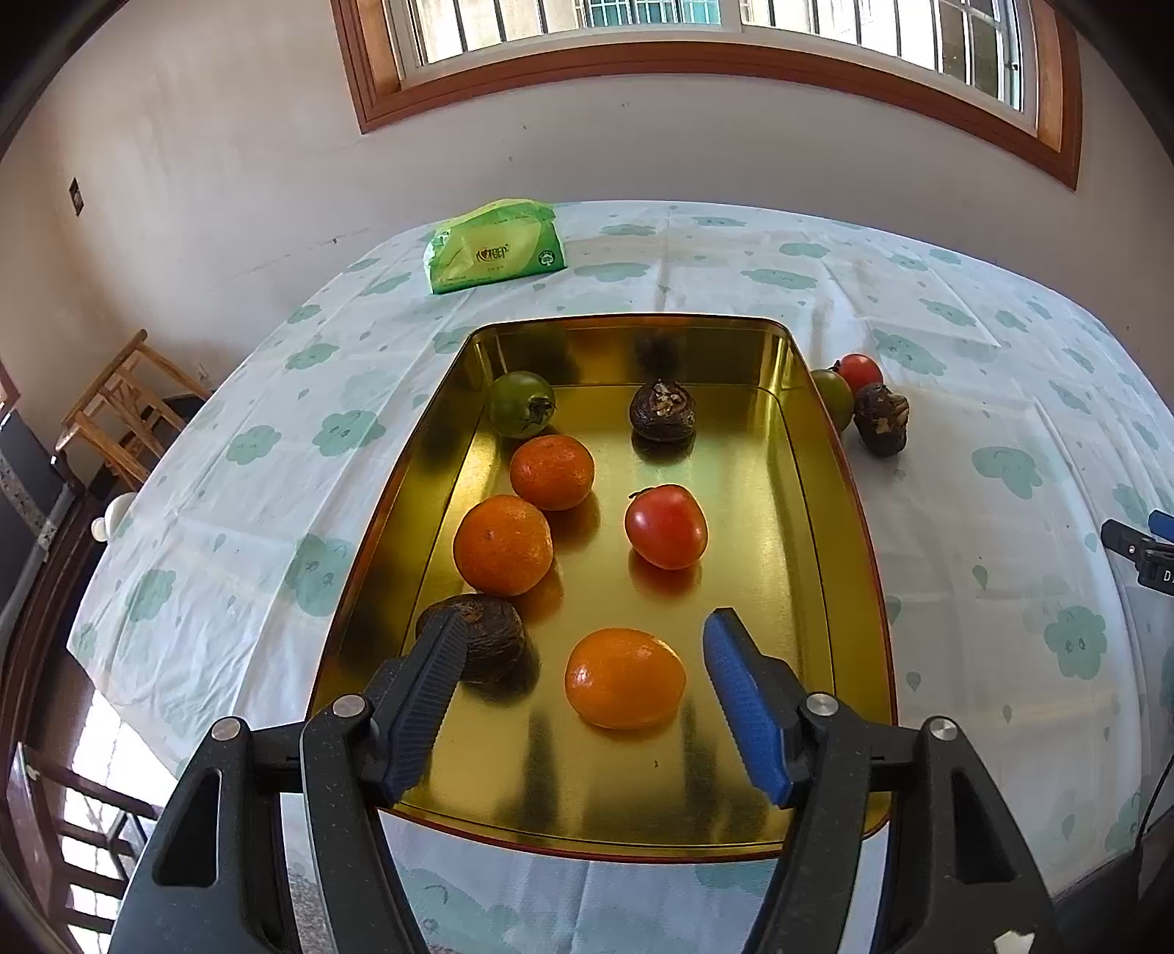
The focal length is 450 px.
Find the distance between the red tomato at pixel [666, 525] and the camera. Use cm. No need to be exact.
approx. 17 centimeters
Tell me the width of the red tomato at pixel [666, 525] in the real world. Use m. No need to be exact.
approx. 0.03 meters
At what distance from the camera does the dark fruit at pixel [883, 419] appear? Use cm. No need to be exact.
approx. 19 centimeters
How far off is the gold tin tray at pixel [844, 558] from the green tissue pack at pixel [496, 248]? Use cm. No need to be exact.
approx. 39 centimeters
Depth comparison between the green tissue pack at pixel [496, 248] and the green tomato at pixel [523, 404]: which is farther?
the green tissue pack
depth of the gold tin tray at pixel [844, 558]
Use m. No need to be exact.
approx. 0.14 meters
